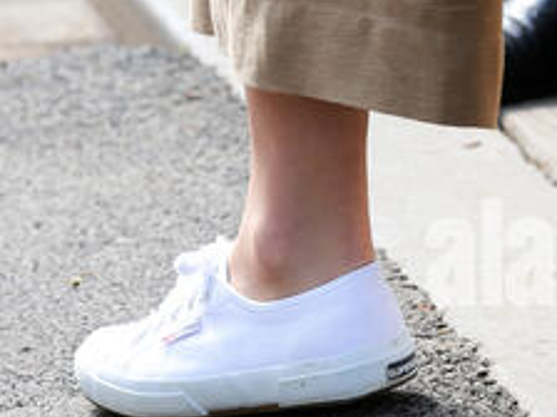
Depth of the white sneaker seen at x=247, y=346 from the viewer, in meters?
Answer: Estimated at 1.923 meters.
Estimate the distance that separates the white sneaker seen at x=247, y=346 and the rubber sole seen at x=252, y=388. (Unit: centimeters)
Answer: Somewhere around 3.3 centimeters.
